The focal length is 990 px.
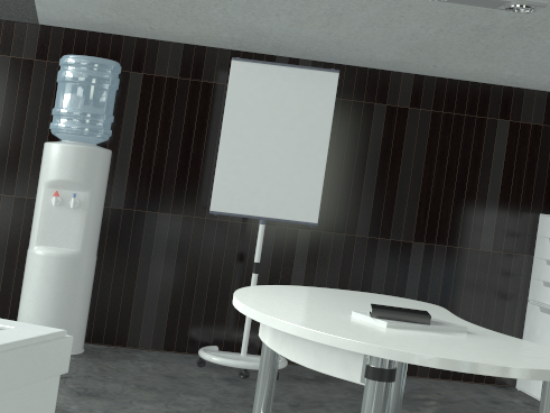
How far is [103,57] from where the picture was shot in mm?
6276

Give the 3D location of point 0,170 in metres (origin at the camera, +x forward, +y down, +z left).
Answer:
(6.19, -0.23, 1.74)

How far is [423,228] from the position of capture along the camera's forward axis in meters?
6.63

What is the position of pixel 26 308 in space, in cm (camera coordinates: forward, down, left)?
(585, 60, 148)

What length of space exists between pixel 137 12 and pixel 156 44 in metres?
0.52

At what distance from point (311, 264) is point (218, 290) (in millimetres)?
630

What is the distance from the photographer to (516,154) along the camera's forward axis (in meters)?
6.72

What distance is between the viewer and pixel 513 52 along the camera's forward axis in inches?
235

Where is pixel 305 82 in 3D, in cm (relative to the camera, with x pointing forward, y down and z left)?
(607, -76, -18)

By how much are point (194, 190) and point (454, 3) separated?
6.85 feet

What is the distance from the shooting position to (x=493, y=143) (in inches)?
263

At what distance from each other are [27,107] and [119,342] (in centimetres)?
161

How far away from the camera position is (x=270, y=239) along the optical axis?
648 centimetres

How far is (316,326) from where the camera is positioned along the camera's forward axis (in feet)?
9.46

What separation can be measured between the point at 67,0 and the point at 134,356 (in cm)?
219

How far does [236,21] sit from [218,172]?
911 mm

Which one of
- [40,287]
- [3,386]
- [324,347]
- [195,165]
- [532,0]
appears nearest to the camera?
[3,386]

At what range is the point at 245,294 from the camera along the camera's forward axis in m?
3.49

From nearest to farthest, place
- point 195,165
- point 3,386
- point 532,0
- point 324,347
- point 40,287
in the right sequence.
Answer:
point 3,386
point 324,347
point 532,0
point 40,287
point 195,165

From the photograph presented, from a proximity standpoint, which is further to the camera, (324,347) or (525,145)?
(525,145)

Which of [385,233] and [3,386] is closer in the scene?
[3,386]

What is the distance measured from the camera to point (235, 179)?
604 cm

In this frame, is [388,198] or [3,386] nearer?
[3,386]
